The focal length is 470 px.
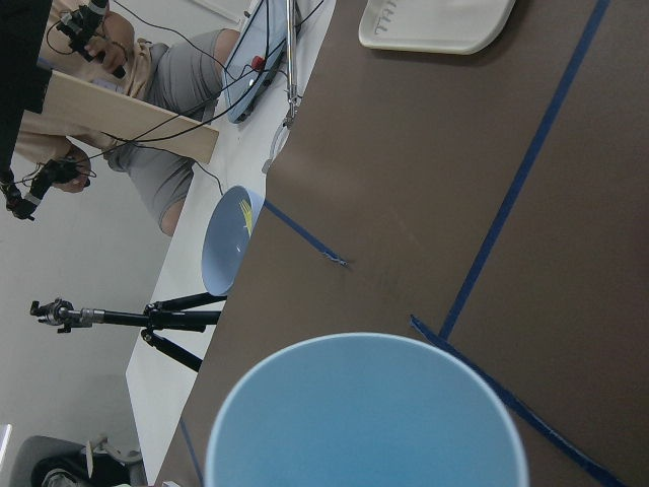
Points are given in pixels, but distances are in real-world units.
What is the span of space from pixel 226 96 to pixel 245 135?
0.137 m

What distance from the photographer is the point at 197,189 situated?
1.264 m

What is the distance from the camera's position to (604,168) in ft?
1.031

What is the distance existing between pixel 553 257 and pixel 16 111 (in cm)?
111.1

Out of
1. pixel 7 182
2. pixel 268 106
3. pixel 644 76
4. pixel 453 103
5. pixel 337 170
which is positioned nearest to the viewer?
pixel 644 76

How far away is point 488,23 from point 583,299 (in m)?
0.258

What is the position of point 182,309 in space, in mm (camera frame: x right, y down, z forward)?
(-252, 112, 832)

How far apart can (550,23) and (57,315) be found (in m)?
0.722

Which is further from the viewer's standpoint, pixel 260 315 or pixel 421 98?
pixel 260 315

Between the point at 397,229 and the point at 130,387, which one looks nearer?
the point at 397,229

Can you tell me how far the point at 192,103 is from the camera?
1417mm

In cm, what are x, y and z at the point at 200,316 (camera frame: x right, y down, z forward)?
(-20.6, 11.5, 78.0)

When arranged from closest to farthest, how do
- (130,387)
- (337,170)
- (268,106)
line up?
(337,170) → (268,106) → (130,387)

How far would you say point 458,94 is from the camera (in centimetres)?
43.4

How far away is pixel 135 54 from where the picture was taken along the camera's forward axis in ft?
4.892

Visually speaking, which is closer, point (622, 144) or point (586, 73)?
point (622, 144)

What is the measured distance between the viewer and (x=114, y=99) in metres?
1.097

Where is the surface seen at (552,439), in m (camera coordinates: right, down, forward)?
(0.148, 0.126, 0.306)

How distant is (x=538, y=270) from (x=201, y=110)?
129.4cm

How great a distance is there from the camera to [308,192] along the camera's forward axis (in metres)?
0.612

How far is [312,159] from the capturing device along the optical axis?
2.031ft

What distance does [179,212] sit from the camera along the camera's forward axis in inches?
54.32

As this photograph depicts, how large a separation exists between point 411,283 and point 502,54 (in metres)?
0.213
